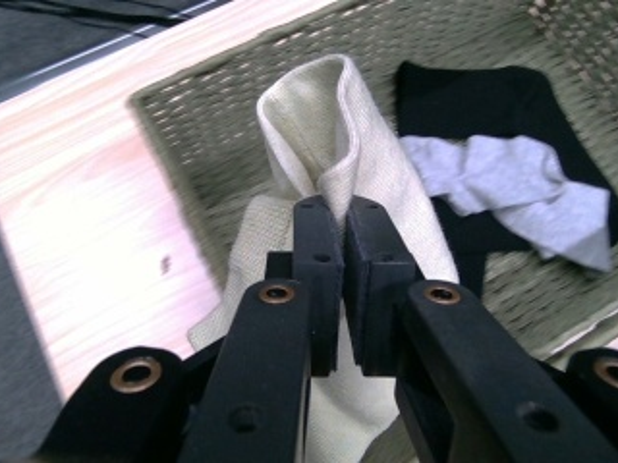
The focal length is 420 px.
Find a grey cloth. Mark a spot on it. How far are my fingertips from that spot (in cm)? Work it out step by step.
Where the fingertips would meet: at (344, 239), depth ≈ 11.2 cm
Grey cloth: at (493, 174), depth ≈ 34.3 cm
Ahead = object depth - fingertip depth = 34.3 - 11.2 = 23.1 cm
Right of the fingertips ≈ 14.3 cm
Down from the fingertips ≈ -4.9 cm
Total distance = √(ahead² + right² + down²) = √(23.1² + 14.3² + (-4.9)²) = 27.6 cm
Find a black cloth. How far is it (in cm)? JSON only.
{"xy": [458, 105], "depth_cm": 37.7}
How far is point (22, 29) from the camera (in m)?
1.217
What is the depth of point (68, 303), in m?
0.338
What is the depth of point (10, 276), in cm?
97.1
